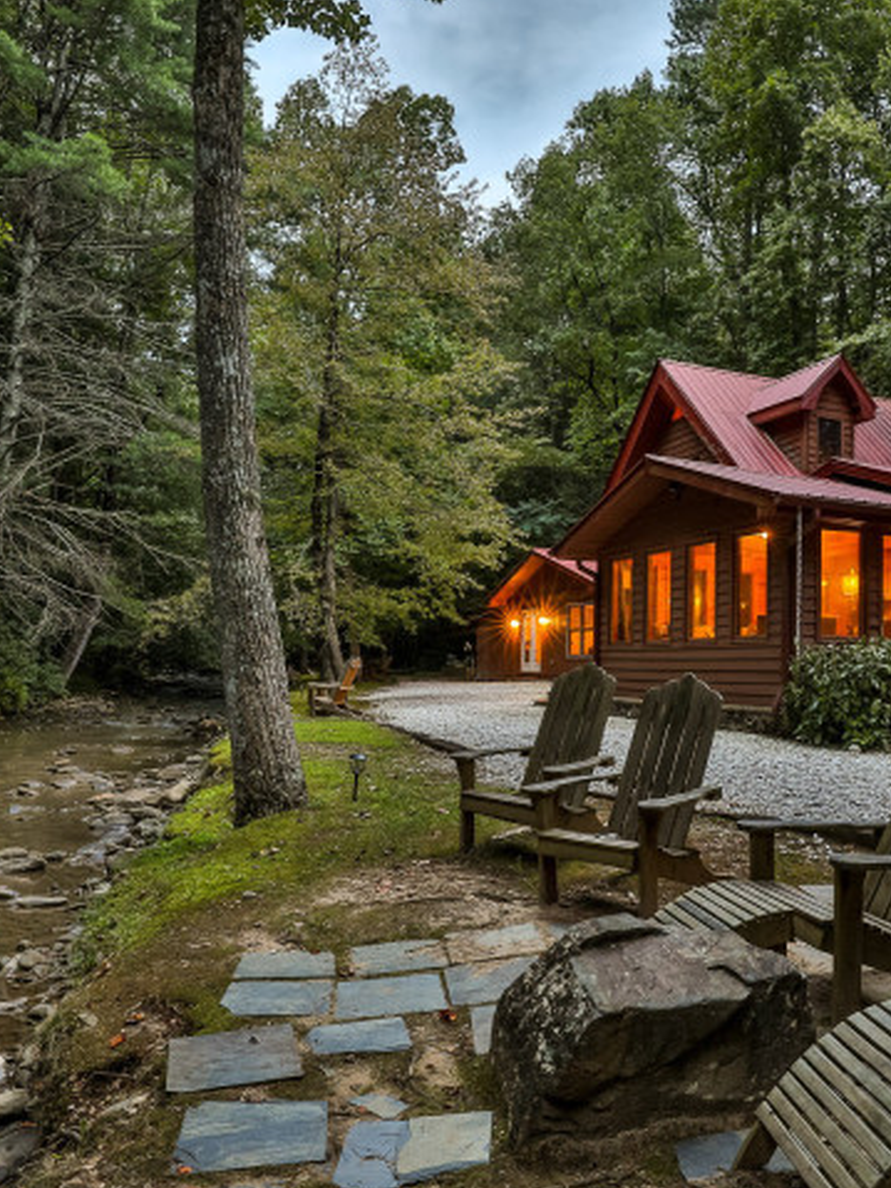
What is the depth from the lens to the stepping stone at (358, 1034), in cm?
273.8
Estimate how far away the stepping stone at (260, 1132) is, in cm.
218.9
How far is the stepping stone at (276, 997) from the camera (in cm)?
305.9
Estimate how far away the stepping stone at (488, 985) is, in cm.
315.5
